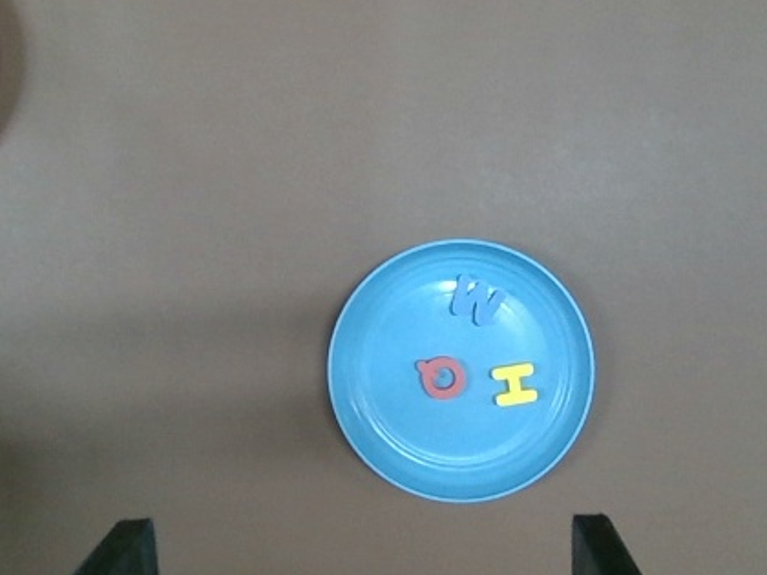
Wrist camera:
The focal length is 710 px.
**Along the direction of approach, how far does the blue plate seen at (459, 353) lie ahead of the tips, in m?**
0.375 m along the approach axis.

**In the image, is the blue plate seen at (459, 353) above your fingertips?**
Yes.

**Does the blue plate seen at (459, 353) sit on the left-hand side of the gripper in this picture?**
no

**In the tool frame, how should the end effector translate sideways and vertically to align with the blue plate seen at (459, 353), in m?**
The gripper should go 0.050 m right and 0.048 m down.

